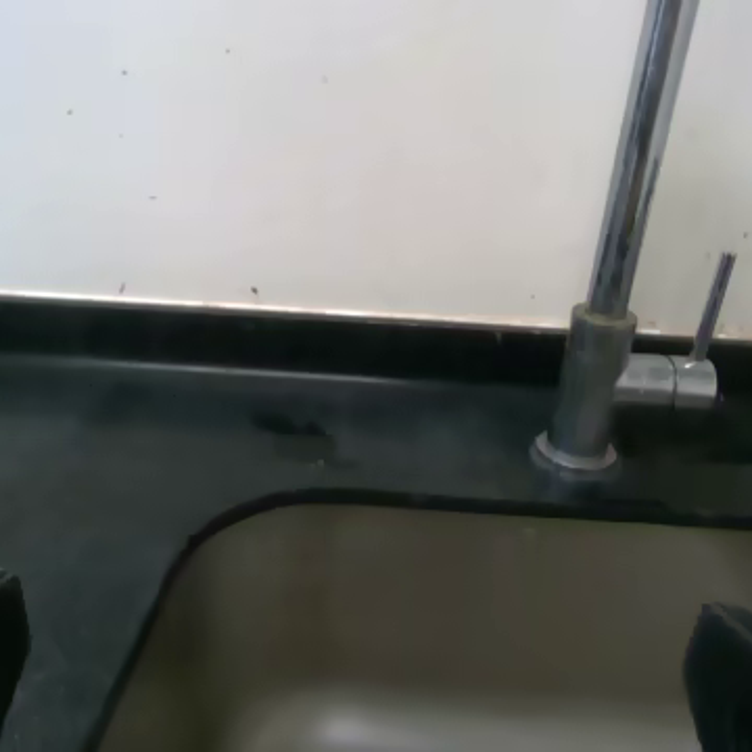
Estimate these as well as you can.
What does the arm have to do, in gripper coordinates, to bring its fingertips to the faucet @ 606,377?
Right 0.139 m, then down 0.108 m, then forward 0.283 m
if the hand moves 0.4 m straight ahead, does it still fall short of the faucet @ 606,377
No
